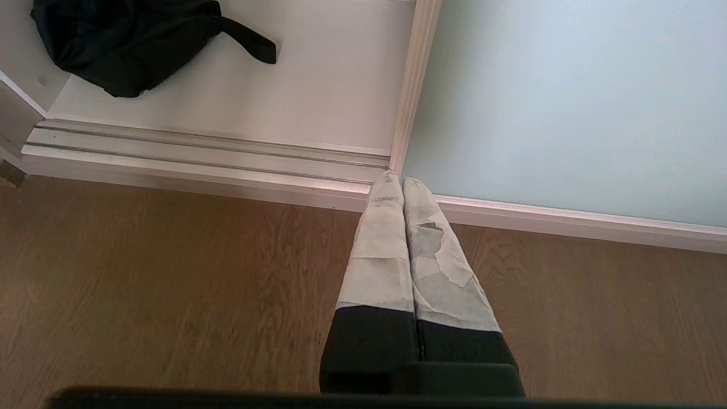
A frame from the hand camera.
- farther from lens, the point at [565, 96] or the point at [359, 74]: the point at [359, 74]
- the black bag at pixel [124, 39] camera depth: 0.732 m
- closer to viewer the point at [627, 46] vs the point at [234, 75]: the point at [627, 46]
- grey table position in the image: no grey table in this image
